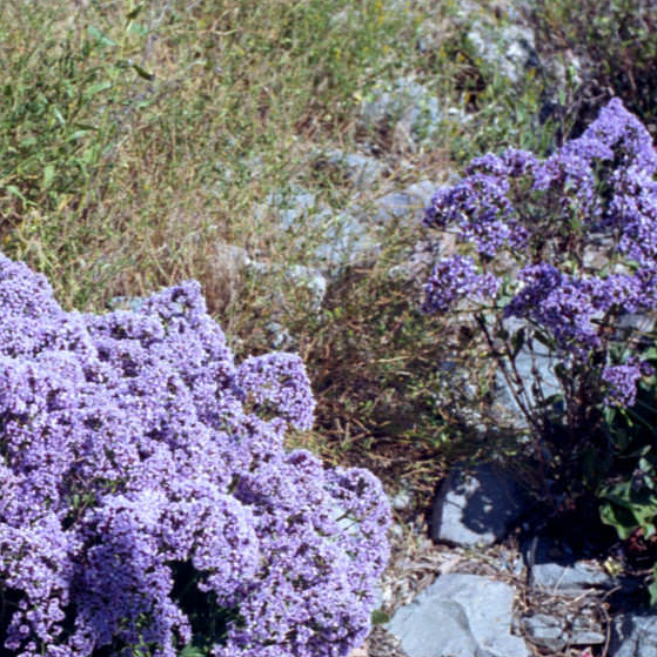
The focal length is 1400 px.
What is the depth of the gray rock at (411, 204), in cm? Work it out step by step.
Opposite edges: (375, 214), (441, 187)
True span ≈ 31.5 cm
Span in pixels = √((441 - 375)² + (214 - 187)²) = 71 px
Distance from the camera = focal length × true span / span in pixels = 1400 × 31.5 / 71 = 621.1 cm
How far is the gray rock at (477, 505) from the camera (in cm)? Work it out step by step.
Opposite edges: (431, 506), (525, 506)
True span ≈ 34.2 cm
Span in pixels = 525 - 431 = 94 px
Distance from the camera = focal length × true span / span in pixels = 1400 × 34.2 / 94 = 509.4 cm
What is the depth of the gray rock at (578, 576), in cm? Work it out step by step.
Opposite edges: (527, 578), (615, 579)
True span ≈ 30.8 cm
Span in pixels = √((615 - 527)² + (579 - 578)²) = 88 px
Distance from the camera = focal length × true span / span in pixels = 1400 × 30.8 / 88 = 490.0 cm
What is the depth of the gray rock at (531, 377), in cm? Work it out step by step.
Opposite edges: (556, 354), (497, 418)
True span ≈ 33.5 cm
Span in pixels = √((556 - 497)² + (418 - 354)²) = 87 px
Distance from the camera = focal length × true span / span in pixels = 1400 × 33.5 / 87 = 539.1 cm
